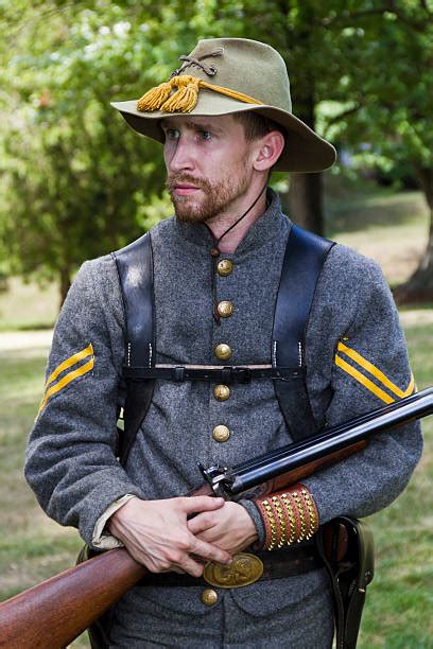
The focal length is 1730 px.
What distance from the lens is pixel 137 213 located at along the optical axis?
47037 millimetres

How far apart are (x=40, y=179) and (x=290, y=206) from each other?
1533 cm

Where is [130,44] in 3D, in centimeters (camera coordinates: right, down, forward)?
(-126, -407, 2516)

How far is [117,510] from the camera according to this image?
175 inches

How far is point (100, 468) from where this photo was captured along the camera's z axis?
182 inches

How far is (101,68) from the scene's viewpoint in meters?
25.4

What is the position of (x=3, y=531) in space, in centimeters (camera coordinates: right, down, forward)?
(-141, 138, 1153)

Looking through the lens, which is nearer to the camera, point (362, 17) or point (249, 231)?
point (249, 231)

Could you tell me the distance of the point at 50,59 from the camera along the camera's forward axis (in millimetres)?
26039

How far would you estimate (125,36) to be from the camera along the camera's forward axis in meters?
25.9

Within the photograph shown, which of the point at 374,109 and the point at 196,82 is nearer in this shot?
the point at 196,82

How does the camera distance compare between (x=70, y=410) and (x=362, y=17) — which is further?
(x=362, y=17)

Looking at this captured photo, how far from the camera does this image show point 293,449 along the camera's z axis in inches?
180

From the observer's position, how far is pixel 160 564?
4.35 meters

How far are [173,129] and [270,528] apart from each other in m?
1.16

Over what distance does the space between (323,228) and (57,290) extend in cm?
2731

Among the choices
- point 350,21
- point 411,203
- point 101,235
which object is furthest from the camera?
point 411,203

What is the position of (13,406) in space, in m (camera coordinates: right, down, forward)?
(-2.44, 0.99, 20.83)

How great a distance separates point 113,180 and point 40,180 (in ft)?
10.6

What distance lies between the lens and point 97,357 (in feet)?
15.6

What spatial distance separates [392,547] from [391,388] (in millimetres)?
5488

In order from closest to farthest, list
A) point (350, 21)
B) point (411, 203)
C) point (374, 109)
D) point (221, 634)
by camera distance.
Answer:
point (221, 634) < point (350, 21) < point (374, 109) < point (411, 203)

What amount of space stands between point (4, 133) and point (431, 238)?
10.1 metres
